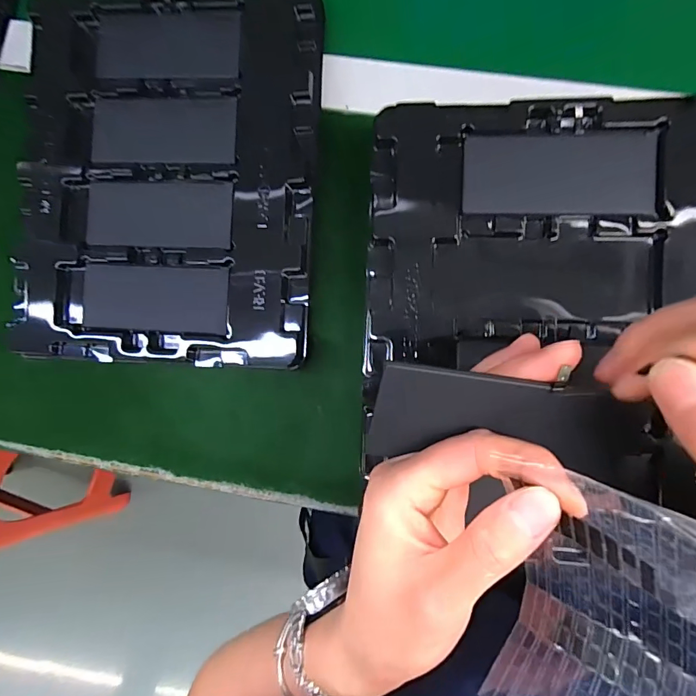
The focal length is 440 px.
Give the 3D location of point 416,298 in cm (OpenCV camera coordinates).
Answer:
(4.1, -3.0, 26.2)

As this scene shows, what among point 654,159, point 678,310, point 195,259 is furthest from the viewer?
point 195,259

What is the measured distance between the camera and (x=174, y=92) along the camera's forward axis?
0.32 meters

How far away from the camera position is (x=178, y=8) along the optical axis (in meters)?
0.33

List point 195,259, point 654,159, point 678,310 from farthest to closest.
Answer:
1. point 195,259
2. point 654,159
3. point 678,310

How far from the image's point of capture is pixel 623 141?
0.25 metres

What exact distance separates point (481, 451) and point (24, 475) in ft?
4.70

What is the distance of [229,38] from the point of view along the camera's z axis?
316mm

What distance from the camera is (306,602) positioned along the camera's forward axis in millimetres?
237

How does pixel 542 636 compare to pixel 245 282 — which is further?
pixel 245 282

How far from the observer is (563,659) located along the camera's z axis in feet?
0.52

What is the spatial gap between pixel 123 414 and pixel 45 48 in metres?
0.28

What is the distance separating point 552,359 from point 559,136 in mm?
172

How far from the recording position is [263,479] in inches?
13.12

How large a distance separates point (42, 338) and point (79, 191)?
111 mm

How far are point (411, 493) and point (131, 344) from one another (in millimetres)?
245

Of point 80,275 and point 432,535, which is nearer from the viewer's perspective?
point 432,535

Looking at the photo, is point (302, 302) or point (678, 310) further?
point (302, 302)

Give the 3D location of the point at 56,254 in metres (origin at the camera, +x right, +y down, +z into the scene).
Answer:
(-0.211, -0.068, 0.322)

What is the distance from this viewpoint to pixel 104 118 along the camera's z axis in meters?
0.33

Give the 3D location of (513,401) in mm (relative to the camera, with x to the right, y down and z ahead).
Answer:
(68, 22, 176)

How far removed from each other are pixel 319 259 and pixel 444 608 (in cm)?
23.5

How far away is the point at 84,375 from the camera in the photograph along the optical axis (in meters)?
0.33
